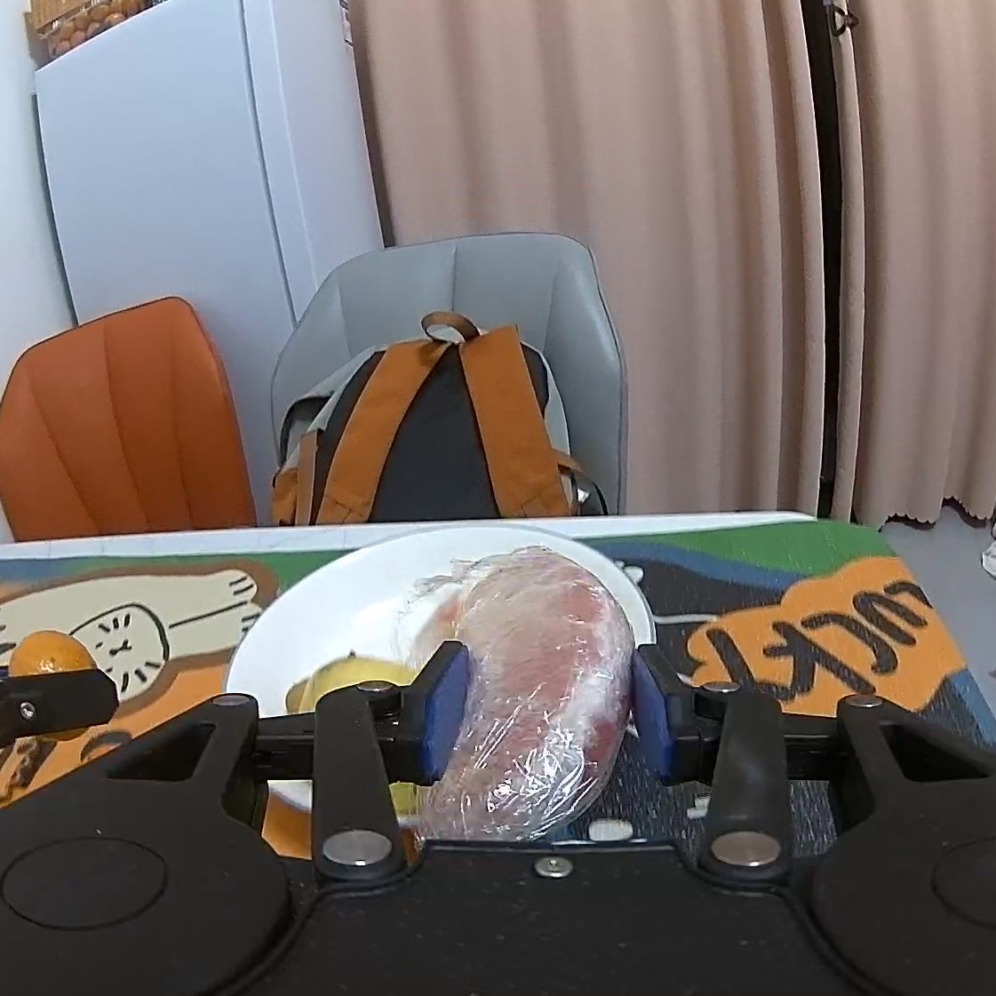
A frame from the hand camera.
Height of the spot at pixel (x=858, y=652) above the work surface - 0.0 centimetres.
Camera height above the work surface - 23.4 centimetres.
